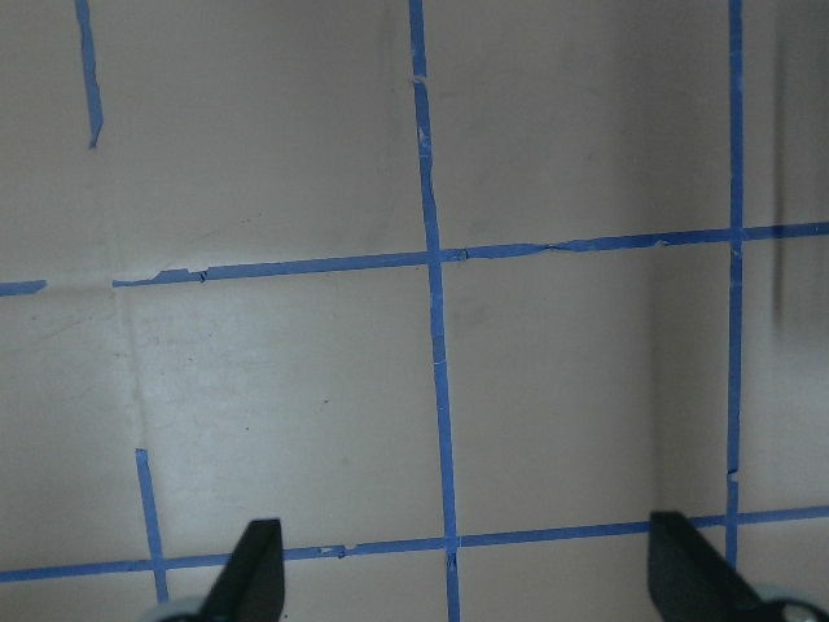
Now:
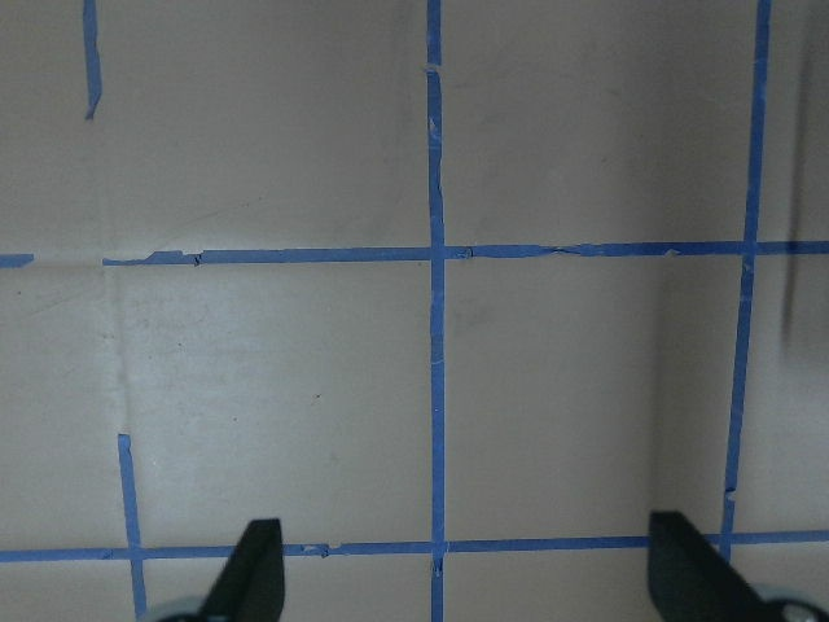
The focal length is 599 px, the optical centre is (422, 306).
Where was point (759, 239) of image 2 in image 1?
[745, 225]
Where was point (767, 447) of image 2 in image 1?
[766, 428]
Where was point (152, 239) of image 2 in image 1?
[158, 259]
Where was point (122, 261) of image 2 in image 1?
[131, 282]
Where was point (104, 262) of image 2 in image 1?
[113, 284]
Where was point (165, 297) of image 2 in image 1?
[173, 314]
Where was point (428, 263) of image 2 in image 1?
[425, 267]
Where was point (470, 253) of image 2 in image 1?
[466, 255]
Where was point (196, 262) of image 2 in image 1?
[201, 279]
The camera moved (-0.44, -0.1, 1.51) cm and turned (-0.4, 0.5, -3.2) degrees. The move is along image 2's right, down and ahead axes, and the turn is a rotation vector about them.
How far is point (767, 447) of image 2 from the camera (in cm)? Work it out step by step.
Match in image 1: (766, 428)
Lens distortion: small
Without the rotation = (766, 428) rotated by (0.4, -0.5, 3.2) degrees = (751, 442)
Parallax in x = 751 - 767 = -16 px
Pixels from centre = 751 - 422 = 329 px
Depth = (focal length * move right - pixels from centre * move ahead) / parallax = (599 * (-0.44) - 329 * 1.51) / (-16) = (-263.56 - 496.79) / (-16) = -760.35 / (-16) = 47.5 cm
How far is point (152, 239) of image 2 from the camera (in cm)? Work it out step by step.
Match in image 1: (158, 259)
Lens distortion: small
Without the rotation = (158, 259) rotated by (0.4, -0.5, 3.2) degrees = (155, 240)
Parallax in x = 155 - 152 = 3 px, too small to triangulate
Estimated depth: about 44.6 cm
